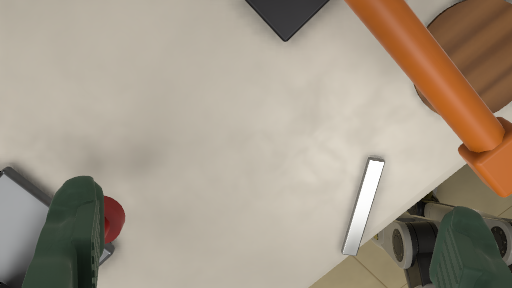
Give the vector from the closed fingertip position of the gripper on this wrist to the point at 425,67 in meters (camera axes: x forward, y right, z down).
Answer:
(0.053, 0.080, -0.071)

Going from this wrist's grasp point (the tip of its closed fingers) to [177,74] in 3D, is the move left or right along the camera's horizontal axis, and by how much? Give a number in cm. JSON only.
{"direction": "left", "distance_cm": 6.9}

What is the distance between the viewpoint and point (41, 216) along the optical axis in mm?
393

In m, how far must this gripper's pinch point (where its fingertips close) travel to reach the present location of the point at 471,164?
0.145

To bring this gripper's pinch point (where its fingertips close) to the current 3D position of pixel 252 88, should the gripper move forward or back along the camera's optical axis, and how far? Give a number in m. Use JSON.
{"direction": "forward", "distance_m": 0.197}

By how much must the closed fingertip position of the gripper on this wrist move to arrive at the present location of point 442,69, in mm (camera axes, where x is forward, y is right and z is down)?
(54, 89, -70)

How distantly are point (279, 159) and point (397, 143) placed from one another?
10.4 centimetres

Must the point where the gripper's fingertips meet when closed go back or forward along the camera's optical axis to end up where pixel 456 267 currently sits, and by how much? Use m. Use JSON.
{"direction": "back", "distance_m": 0.034}

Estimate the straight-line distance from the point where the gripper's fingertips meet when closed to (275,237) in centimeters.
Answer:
25.6

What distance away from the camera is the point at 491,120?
24.4 centimetres

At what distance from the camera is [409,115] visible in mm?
384

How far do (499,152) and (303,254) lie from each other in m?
0.227

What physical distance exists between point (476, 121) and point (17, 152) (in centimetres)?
35.3

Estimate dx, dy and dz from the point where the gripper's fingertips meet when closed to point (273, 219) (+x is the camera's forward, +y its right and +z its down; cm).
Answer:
(24.2, 1.0, 3.7)

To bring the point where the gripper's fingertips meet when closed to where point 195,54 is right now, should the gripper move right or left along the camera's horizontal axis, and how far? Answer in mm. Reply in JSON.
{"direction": "left", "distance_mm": 54}

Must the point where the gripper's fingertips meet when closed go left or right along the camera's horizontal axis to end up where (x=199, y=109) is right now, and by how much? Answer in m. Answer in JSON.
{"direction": "left", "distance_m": 0.053}

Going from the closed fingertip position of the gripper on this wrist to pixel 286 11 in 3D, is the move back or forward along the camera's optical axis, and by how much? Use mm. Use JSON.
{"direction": "forward", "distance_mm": 162}

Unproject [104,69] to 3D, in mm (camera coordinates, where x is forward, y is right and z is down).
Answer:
(361, -122, -60)

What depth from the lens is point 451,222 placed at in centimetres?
16.2

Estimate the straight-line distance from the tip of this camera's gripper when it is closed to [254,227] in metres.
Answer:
0.249
